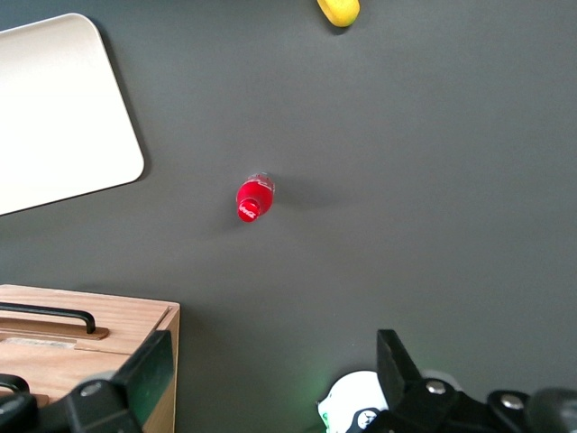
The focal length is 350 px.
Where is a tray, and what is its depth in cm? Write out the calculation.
Position in the image: (62, 116)
Opposite edges: (30, 23), (74, 196)
Span in the image = √((74 - 30)² + (196 - 23)²) = 179 px
Actual span ≈ 27.2 cm
Depth = focal length × actual span / span in the image = 350 × 27.2 / 179 = 53.2 cm
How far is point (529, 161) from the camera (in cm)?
60.8
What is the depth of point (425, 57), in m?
0.560
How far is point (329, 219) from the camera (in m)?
0.624
